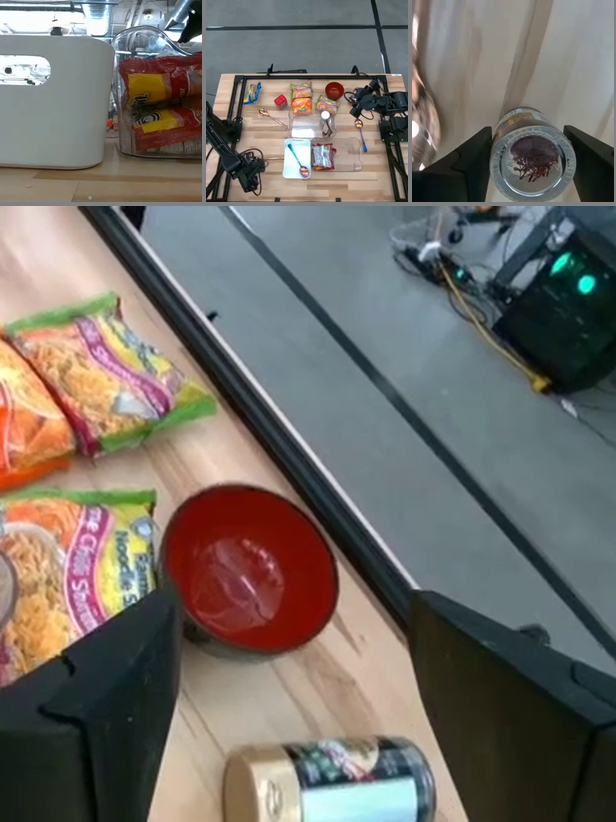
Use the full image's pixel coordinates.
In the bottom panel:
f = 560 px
How close are the fingertips to the red bowl at pixel (x=247, y=569), distance-wise?
a. 262 mm
b. 161 mm
=> a
